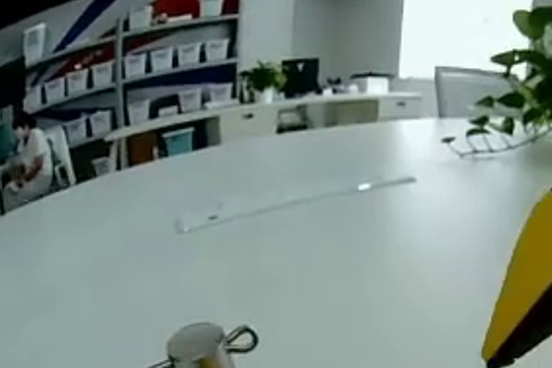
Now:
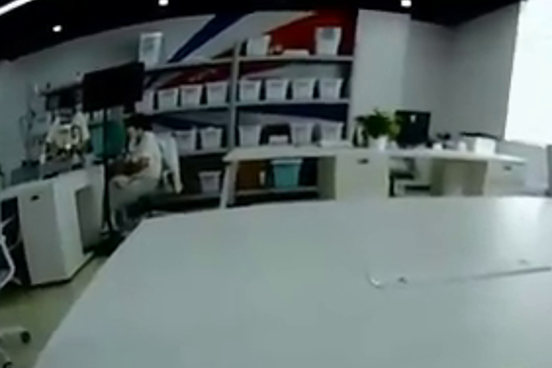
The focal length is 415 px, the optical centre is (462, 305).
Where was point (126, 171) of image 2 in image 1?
[20, 175]
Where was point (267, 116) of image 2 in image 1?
[154, 89]
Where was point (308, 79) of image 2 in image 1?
[193, 44]
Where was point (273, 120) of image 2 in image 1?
[161, 92]
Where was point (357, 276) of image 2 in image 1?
[164, 226]
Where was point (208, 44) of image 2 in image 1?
[92, 25]
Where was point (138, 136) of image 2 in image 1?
[25, 135]
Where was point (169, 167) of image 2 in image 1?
[60, 161]
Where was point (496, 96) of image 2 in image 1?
[388, 35]
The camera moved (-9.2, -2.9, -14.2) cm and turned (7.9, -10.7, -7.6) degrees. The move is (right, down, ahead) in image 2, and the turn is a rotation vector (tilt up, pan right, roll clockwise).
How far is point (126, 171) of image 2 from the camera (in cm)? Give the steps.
Match in image 1: (20, 175)
Lens distortion: too large to triangulate
Depth by eye ≈ 271.4 cm
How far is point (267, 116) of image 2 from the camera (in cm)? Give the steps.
Match in image 1: (154, 89)
Lens distortion: too large to triangulate
Depth by eye ≈ 414.3 cm
